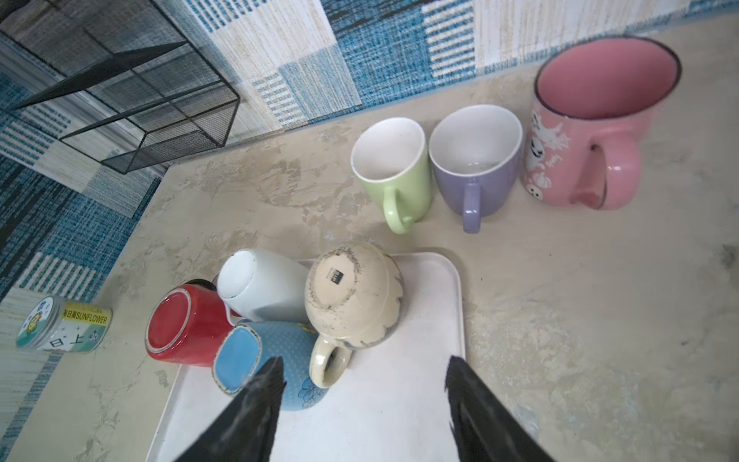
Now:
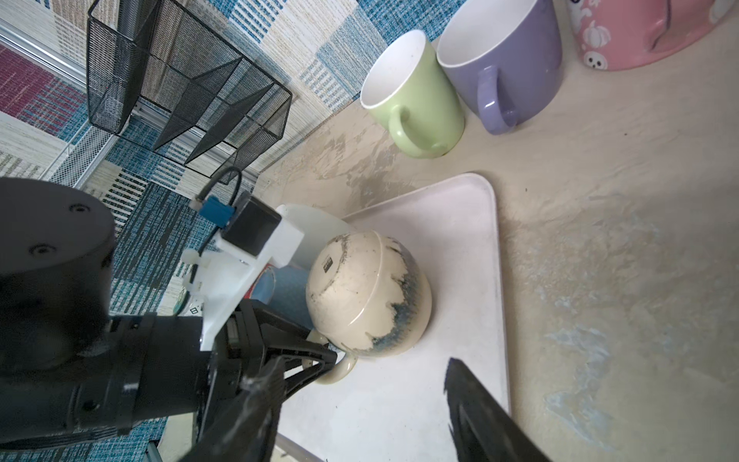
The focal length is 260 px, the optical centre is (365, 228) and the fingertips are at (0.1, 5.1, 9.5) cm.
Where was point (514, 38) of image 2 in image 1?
[498, 171]
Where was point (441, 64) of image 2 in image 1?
[434, 162]
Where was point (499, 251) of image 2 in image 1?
[463, 329]
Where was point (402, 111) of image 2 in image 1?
[395, 193]
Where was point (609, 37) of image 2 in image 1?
[550, 185]
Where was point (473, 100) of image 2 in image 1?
[457, 201]
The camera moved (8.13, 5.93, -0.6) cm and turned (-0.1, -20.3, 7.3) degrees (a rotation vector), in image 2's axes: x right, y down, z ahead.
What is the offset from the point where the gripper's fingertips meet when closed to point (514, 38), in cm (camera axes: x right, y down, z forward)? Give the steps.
In image 1: (498, 171)
Lens distortion: small
Without the rotation = (498, 171) rotated by (0.1, 20.3, -7.3) degrees = (635, 124)
Disparity in x = 635 − 514 = 121 px
Pixels from centre = 635 − 365 = 270 px
Depth = (focal length × move right − pixels from centre × move ahead) ÷ disparity = (260 × 8.13 − 270 × (-0.6)) ÷ 121 = (2113.8 − (-162)) ÷ 121 = 2275.8 ÷ 121 = 18.8 cm
Right of the camera ≈ 10.9 cm
Down from the camera ≈ -12.9 cm
From the fingertips = (right, down, depth) − fingertips = (10.9, -12.9, 18.8) − (0.1, 5.1, 9.5) = (10.8, -18.0, 9.3) cm
If I closed now, would that point be between the fingertips? no
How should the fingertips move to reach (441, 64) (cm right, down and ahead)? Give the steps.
In image 1: (434, 162)
Lens distortion: small
Without the rotation = (434, 162) rotated by (0.1, 20.3, -7.3) degrees = (536, 134)
Disparity in x = 536 − 441 = 95 px
Pixels from centre = 536 − 365 = 171 px
Depth = (focal length × move right − pixels from centre × move ahead) ÷ disparity = (260 × 8.13 − 171 × (-0.6)) ÷ 95 = (2113.8 − (-102.6)) ÷ 95 = 2216.4 ÷ 95 = 23.3 cm
Right of the camera ≈ 6.9 cm
Down from the camera ≈ -13.8 cm
From the fingertips = (right, down, depth) − fingertips = (6.9, -13.8, 23.3) − (0.1, 5.1, 9.5) = (6.8, -18.9, 13.8) cm
If I closed now, would that point be between the fingertips? no
